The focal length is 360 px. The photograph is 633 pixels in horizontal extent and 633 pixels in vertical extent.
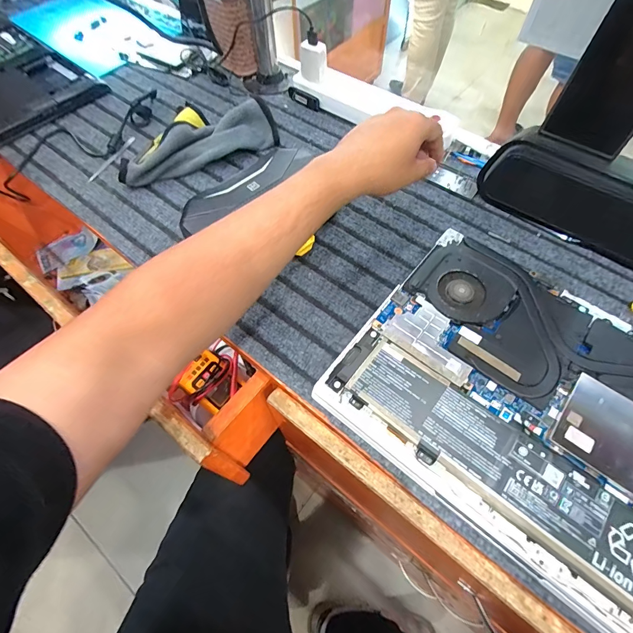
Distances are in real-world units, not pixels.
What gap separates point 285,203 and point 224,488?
1.368 ft

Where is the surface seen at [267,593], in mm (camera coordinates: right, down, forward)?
(-65, 371, 483)

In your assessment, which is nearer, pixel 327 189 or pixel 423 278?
pixel 327 189

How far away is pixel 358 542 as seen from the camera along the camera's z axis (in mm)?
931

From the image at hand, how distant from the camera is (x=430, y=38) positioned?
1.497m

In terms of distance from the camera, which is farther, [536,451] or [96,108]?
[96,108]

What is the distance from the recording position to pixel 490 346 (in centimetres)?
34.2

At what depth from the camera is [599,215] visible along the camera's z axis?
1.266ft

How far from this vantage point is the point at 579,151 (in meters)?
0.391

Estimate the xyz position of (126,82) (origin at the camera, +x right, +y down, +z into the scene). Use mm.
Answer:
(-329, -404, 623)

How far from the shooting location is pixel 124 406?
23.9 centimetres

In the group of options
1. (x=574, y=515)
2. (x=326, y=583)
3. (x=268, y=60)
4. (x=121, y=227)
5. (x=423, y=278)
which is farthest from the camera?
(x=326, y=583)

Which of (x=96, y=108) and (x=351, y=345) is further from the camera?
(x=96, y=108)

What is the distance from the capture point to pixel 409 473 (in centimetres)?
30.6

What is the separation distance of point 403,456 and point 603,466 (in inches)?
6.20

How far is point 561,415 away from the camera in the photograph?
0.311 meters

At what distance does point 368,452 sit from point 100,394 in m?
0.217

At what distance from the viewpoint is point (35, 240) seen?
2.177ft

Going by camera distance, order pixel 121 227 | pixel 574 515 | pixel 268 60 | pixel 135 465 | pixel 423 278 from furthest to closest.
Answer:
pixel 135 465
pixel 268 60
pixel 121 227
pixel 423 278
pixel 574 515

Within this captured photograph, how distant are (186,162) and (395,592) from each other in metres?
1.017

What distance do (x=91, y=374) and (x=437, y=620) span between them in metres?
0.976

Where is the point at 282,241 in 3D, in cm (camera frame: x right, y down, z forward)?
(-2.8, -6.2, 30.1)

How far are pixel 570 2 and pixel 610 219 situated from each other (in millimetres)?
226
